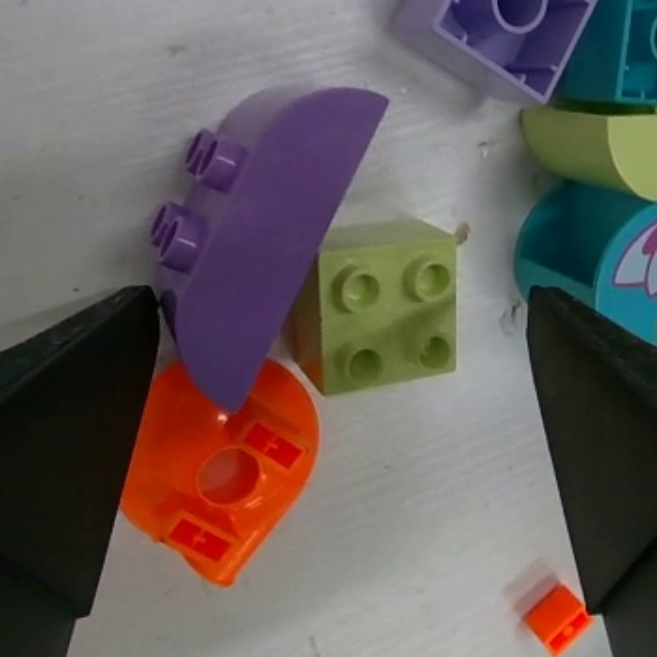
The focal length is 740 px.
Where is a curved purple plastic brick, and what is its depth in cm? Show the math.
Pixel: (275, 169)
Edge pixels: (180, 353), (305, 91)
Size in pixels = √((305 - 180)² + (353 - 91)²) = 290 px
Physical size ≈ 4.9 cm
Depth = focal length × physical size / size in pixels = 740 × 4.9 / 290 = 12.5 cm
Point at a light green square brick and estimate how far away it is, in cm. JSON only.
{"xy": [374, 310], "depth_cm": 15.3}
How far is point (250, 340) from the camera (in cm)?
12.8
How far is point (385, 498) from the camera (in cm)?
18.7
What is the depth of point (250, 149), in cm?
12.2
